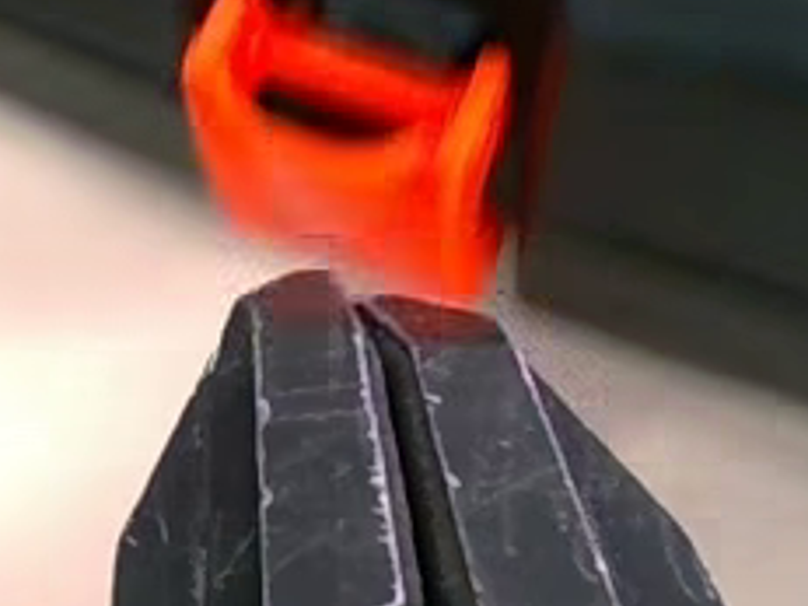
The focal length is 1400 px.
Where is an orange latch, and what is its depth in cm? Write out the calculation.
Pixel: (348, 145)
Edge pixels: (184, 87), (488, 180)
Span in the image = sqrt((488 - 184)^2 + (180 - 87)^2) = 318 px
Actual span: about 3.0 cm
Depth = focal length * actual span / span in the image = 1400 * 3.0 / 318 = 13.2 cm
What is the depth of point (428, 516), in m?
0.067
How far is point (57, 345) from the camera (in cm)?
17.9
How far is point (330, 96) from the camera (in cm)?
13.3
